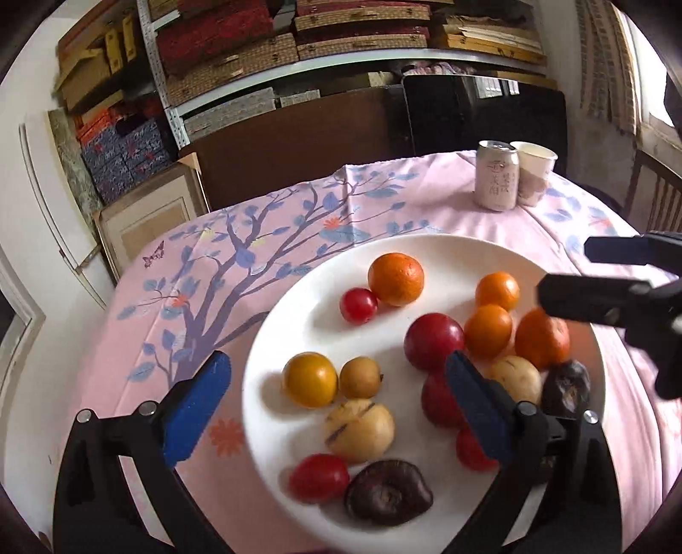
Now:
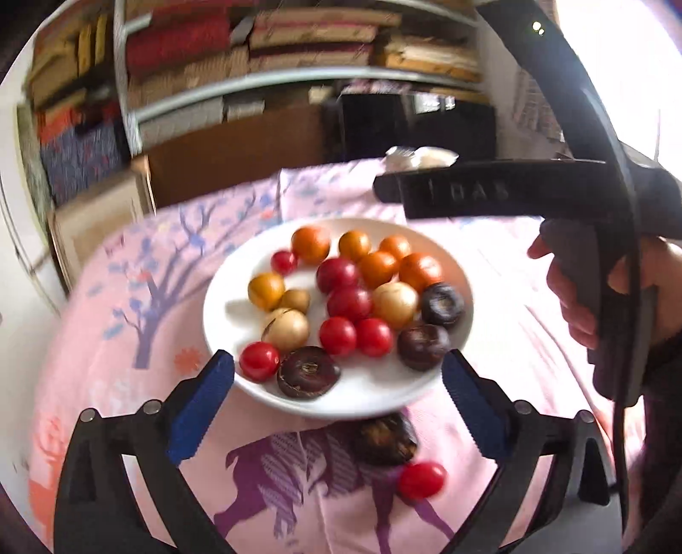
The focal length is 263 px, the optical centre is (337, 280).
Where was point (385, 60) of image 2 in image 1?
[446, 40]
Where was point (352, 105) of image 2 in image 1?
[415, 90]
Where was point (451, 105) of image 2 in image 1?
[515, 90]
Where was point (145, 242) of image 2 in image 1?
[185, 252]
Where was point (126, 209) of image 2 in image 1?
[177, 205]
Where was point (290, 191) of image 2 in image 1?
[359, 192]
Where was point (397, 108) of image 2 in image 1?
[461, 93]
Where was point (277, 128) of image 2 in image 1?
[337, 115]
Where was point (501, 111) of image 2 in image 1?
[569, 98]
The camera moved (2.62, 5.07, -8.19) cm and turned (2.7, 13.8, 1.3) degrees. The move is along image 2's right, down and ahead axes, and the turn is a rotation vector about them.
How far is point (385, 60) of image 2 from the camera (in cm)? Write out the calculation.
Same point in image 1: (446, 40)
Lens distortion: too large to triangulate
Estimated depth ≈ 88.0 cm
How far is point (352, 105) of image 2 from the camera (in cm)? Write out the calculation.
Same point in image 1: (415, 90)
Lens distortion: too large to triangulate
Estimated depth ≈ 92.9 cm
